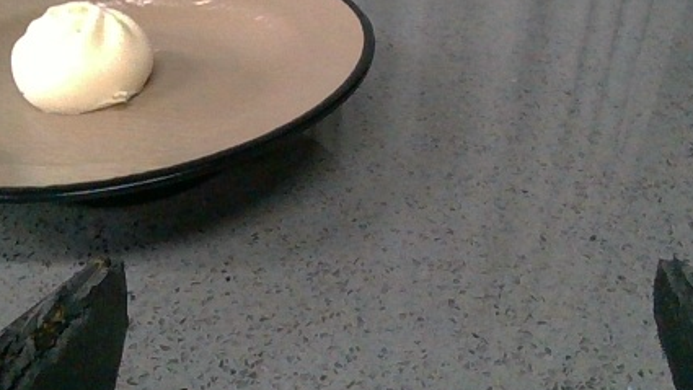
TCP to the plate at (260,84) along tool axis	19cm
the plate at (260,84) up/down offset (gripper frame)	down by 6cm
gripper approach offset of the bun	17cm
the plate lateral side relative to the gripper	left
